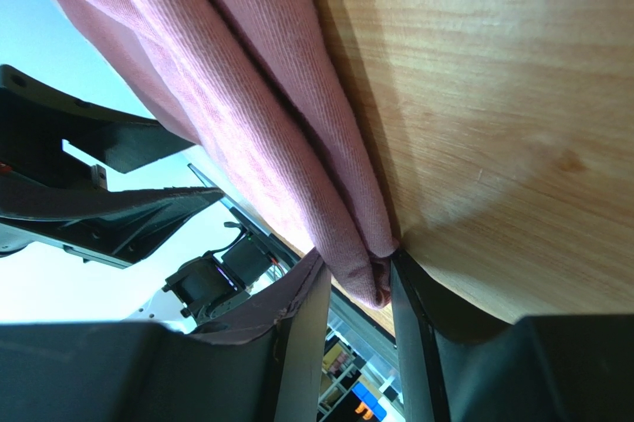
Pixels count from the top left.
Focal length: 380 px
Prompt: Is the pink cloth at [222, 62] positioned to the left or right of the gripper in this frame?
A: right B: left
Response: B

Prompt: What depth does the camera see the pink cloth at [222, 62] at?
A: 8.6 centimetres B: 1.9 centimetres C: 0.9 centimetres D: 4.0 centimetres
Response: A

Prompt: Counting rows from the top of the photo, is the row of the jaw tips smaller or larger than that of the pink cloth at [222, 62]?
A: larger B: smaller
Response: A

